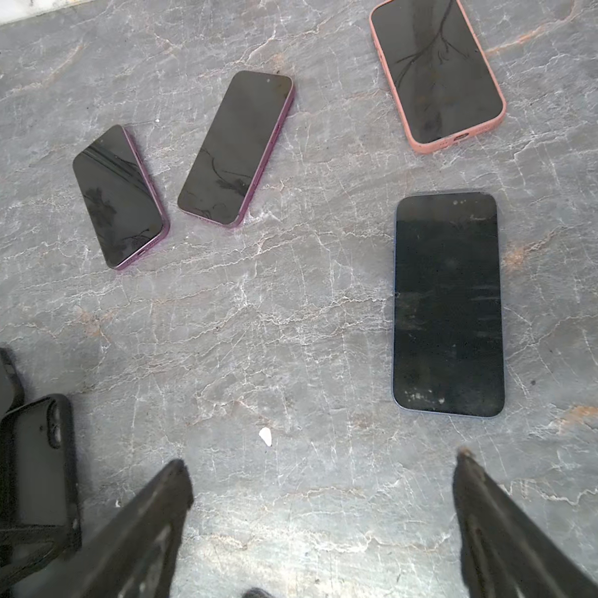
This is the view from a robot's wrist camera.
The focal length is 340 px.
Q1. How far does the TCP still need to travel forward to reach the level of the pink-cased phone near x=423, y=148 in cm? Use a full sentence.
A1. The approach depth from the fingertips to the pink-cased phone near x=423, y=148 is about 22.5 cm.

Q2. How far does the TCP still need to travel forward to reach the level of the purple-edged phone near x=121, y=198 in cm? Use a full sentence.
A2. The approach depth from the fingertips to the purple-edged phone near x=121, y=198 is about 28.0 cm.

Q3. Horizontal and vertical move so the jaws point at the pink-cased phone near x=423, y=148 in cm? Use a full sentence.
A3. The end effector points straight at the pink-cased phone near x=423, y=148 after shifting 8.7 cm right and 5.8 cm up.

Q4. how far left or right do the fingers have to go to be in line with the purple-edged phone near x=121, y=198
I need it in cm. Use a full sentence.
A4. The off-center distance of the purple-edged phone near x=121, y=198 from the gripper centerline is 19.3 cm left.

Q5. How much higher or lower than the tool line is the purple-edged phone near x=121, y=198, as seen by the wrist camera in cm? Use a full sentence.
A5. In the gripper's frame, the purple-edged phone near x=121, y=198 sits relative to its pointing line, up or down, at 1.0 cm up.

